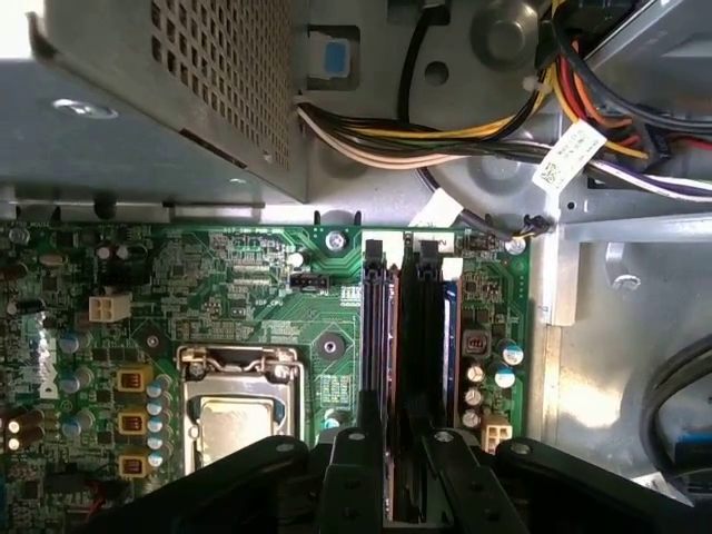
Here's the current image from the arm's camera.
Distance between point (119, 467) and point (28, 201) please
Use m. 0.121 meters
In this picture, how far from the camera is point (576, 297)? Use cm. 19.5 centimeters
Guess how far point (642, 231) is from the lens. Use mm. 125 millimeters
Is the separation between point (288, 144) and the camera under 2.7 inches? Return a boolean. false
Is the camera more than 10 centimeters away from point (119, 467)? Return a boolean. true
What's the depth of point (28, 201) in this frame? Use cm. 18.9 centimeters
